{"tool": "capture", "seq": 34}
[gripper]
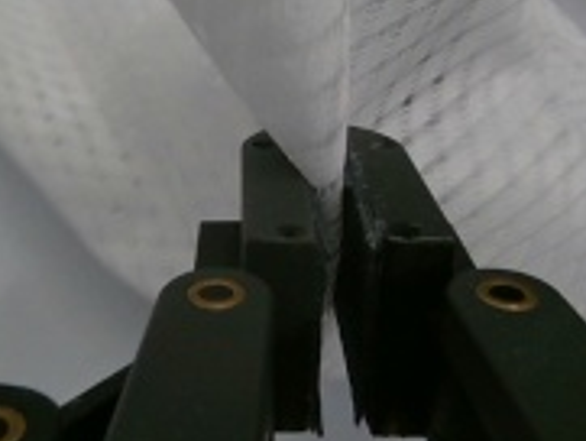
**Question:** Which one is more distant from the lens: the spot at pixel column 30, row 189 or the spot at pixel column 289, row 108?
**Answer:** the spot at pixel column 30, row 189

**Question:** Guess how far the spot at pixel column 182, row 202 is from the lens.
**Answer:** approx. 184 mm

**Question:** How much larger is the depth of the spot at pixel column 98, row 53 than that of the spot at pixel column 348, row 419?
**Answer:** approx. 28 mm

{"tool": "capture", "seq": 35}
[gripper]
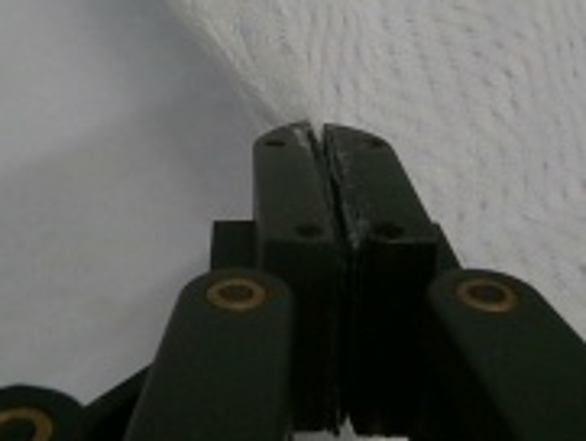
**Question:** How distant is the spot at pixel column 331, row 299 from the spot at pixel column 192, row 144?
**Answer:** approx. 59 mm

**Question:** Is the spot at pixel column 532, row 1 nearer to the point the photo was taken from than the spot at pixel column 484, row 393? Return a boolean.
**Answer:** false

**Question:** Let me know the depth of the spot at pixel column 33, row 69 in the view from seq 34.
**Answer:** approx. 191 mm

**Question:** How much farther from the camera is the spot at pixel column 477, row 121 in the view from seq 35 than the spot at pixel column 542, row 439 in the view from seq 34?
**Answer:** 97 mm

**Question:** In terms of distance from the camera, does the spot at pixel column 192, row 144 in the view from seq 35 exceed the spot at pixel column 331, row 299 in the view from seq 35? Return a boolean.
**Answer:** true

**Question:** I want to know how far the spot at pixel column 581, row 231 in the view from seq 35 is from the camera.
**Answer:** approx. 157 mm

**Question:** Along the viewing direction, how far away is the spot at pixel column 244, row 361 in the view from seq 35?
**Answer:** approx. 65 mm

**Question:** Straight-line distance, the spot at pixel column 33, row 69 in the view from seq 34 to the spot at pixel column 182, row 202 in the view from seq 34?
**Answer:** approx. 58 mm

